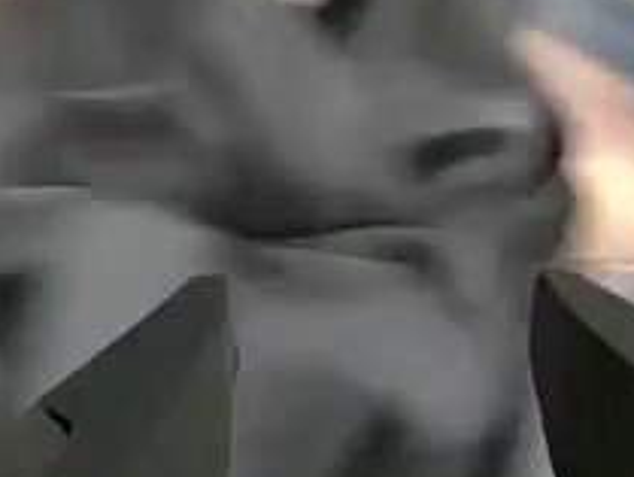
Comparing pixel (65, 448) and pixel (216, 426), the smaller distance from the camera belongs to pixel (65, 448).
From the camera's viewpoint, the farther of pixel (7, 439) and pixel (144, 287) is pixel (144, 287).
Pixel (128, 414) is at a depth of 7.4 centimetres.
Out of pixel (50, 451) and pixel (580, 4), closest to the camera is pixel (50, 451).
